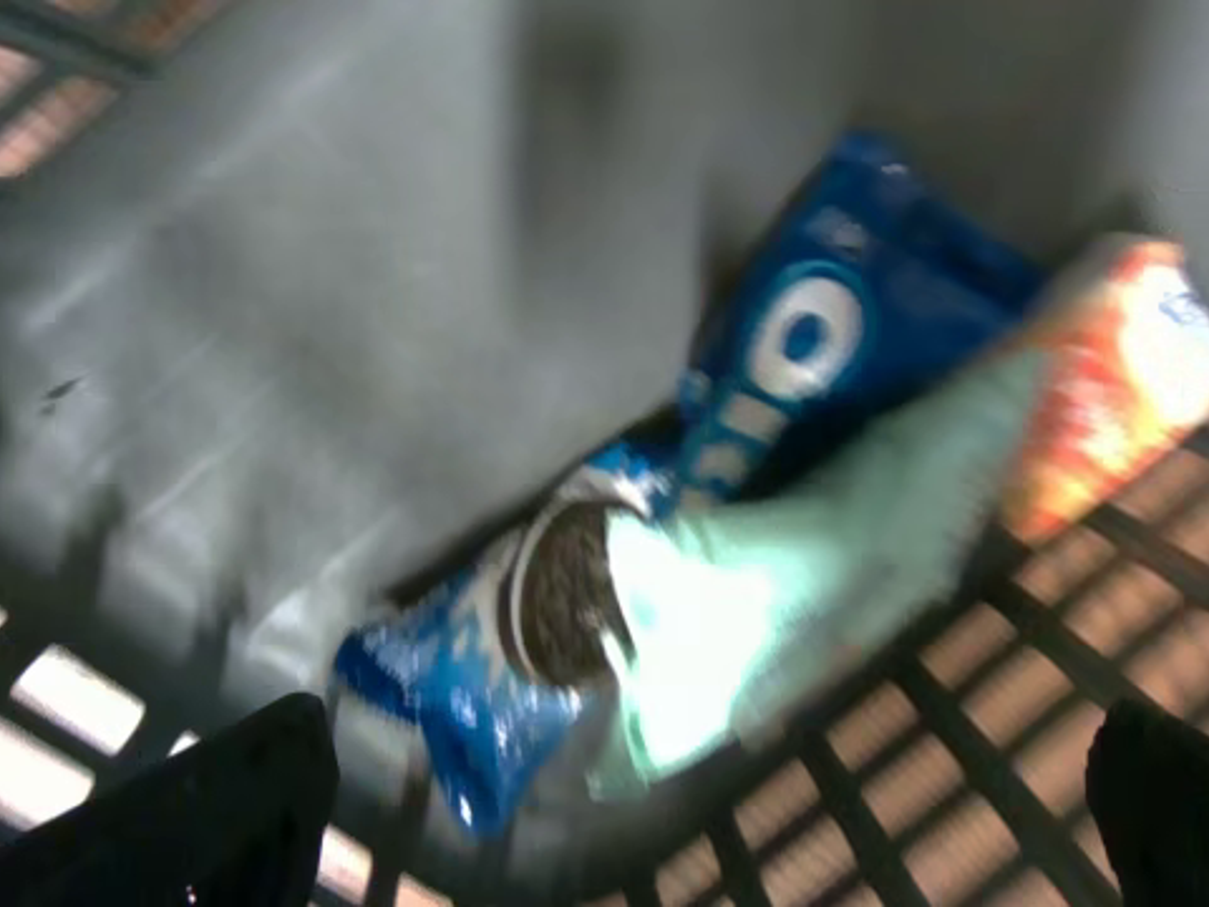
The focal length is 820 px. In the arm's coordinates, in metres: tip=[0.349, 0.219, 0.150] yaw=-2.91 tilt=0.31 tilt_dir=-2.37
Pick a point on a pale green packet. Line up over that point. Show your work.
Pale green packet: at (769, 588)
Spot straight below the gripper: (575, 441)
Error right in the picture ~ 0.037 m
Error up in the picture ~ -0.023 m
Picture right, in the arm's axes = (cos(yaw), sin(yaw)) = (cos(-2.91), sin(-2.91)) = (-0.973, -0.230)
Picture up, in the arm's axes = (-sin(yaw), cos(yaw)) = (0.230, -0.973)
Move = error right * picture right + error up * picture up = 0.037 * (-0.973, -0.230) + (-0.023) * (0.230, -0.973) = (-0.041, 0.014) m
Goal = tip + move = (0.349, 0.219) + (-0.041, 0.014) = (0.308, 0.233) m
Length of the move = sqrt((-0.041)**2 + 0.014**2) = 0.043 m
Lined up before moving (within 0.02 m)? 0.043 >= 0.02, so no
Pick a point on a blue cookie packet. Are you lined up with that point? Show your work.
Blue cookie packet: at (882, 290)
Spot straight below the gripper: (575, 441)
Error right in the picture ~ 0.073 m
Error up in the picture ~ 0.040 m
Picture right, in the arm's axes = (cos(yaw), sin(yaw)) = (cos(-2.91), sin(-2.91)) = (-0.973, -0.230)
Picture up, in the arm's axes = (-sin(yaw), cos(yaw)) = (0.230, -0.973)
Move = error right * picture right + error up * picture up = 0.073 * (-0.973, -0.230) + 0.040 * (0.230, -0.973) = (-0.062, -0.056) m
Goal = tip + move = (0.349, 0.219) + (-0.062, -0.056) = (0.287, 0.163) m
Length of the move = sqrt((-0.062)**2 + (-0.056)**2) = 0.084 m
Lined up (within 0.02 m)? 0.084 >= 0.02, so no
